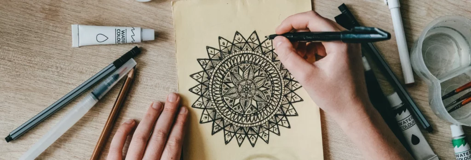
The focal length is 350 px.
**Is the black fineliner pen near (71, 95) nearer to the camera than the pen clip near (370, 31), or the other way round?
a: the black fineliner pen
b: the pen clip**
b: the pen clip

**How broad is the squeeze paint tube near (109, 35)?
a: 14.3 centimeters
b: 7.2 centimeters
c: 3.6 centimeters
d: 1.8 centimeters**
d: 1.8 centimeters

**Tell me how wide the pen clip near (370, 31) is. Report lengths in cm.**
0.5 centimeters

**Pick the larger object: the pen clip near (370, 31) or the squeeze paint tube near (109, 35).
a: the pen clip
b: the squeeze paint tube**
b: the squeeze paint tube

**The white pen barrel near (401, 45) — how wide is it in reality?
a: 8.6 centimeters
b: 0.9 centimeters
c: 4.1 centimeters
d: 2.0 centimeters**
b: 0.9 centimeters

